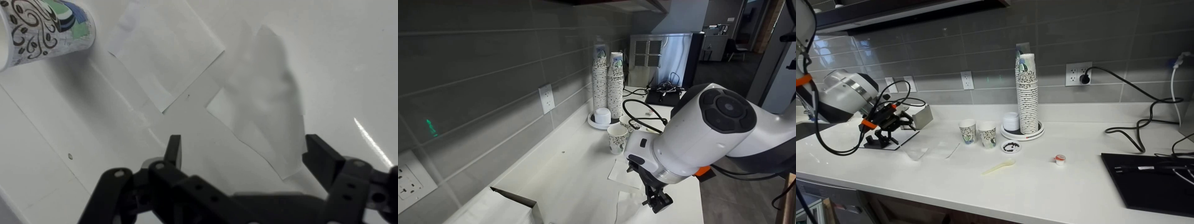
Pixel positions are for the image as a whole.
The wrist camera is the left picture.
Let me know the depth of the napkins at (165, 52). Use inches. 11.3 inches
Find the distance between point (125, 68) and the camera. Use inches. 12.6 inches
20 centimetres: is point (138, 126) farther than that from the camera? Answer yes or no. yes
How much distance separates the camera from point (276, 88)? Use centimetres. 24.3 centimetres
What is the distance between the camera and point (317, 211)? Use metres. 0.086 metres
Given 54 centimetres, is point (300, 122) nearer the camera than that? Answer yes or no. yes
